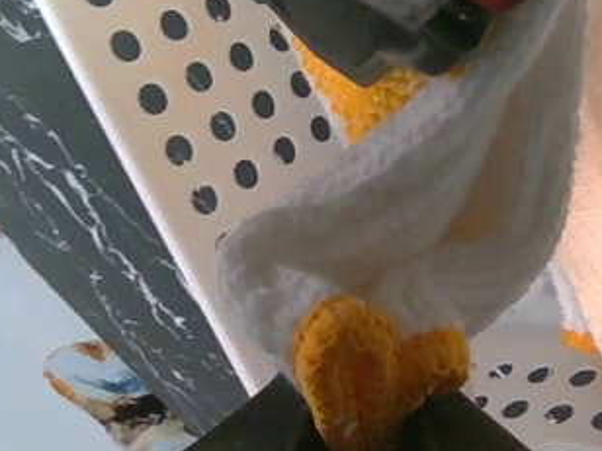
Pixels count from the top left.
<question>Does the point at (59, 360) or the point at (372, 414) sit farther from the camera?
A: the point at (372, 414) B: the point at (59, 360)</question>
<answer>B</answer>
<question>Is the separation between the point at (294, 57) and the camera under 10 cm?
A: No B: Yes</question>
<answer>A</answer>
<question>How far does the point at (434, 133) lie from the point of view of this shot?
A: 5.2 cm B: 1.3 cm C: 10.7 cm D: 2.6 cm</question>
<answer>C</answer>
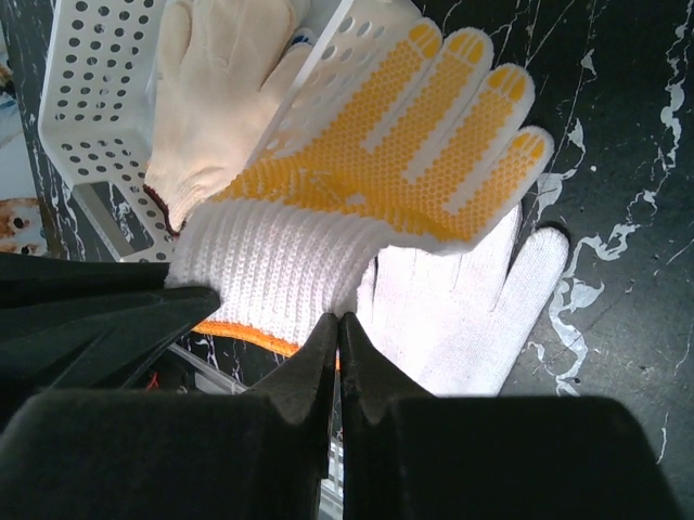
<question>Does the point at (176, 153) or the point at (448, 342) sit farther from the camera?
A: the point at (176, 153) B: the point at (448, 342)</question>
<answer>A</answer>
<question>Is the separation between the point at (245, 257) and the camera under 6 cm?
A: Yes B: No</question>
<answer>B</answer>
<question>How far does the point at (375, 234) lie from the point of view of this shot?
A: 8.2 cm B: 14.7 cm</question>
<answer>B</answer>
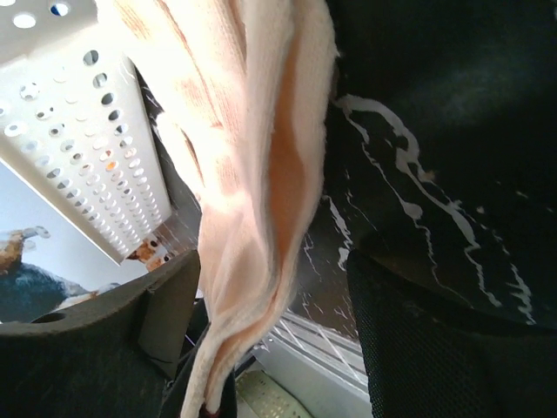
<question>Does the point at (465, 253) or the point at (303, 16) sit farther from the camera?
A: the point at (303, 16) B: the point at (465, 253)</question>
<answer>B</answer>
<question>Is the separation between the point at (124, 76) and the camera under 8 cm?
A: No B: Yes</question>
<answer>A</answer>
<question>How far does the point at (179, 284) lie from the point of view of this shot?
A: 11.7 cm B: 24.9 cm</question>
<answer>A</answer>
